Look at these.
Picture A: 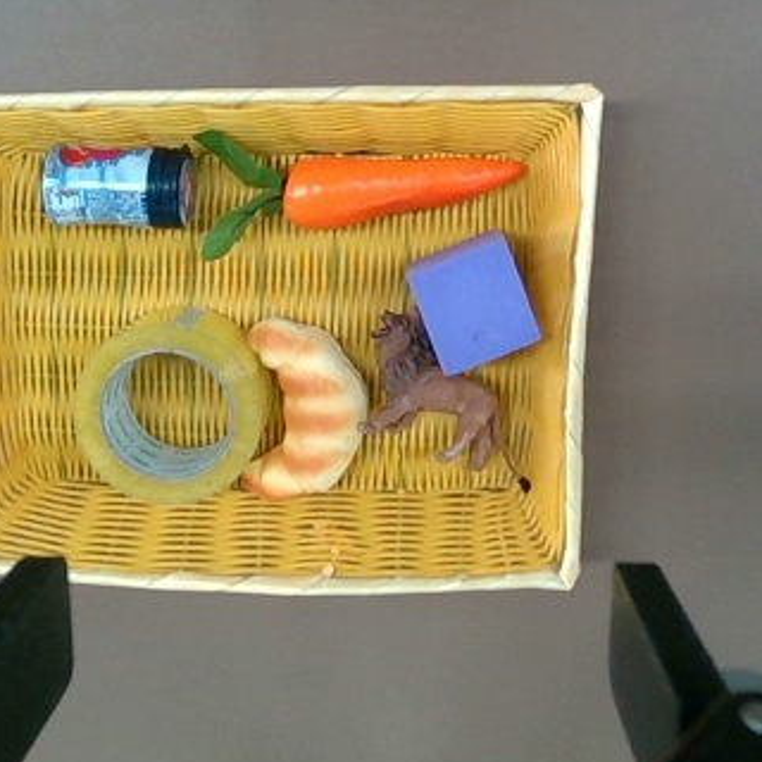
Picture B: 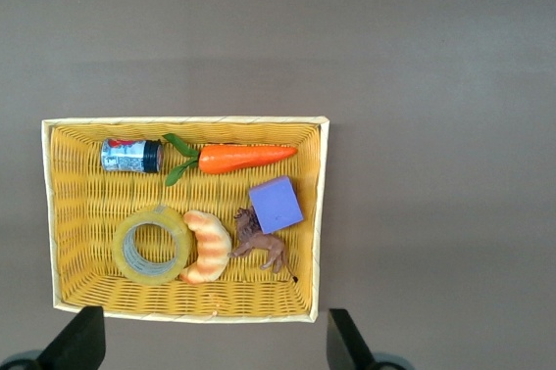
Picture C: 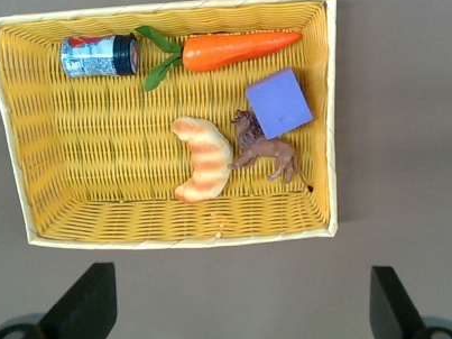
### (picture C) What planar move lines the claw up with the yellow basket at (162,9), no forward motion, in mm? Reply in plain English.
Approximately 110mm left and 140mm up.

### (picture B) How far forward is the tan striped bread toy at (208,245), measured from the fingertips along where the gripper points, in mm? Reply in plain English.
Looks like 388mm.

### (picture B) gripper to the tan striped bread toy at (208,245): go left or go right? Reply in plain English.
Left for the tan striped bread toy at (208,245).

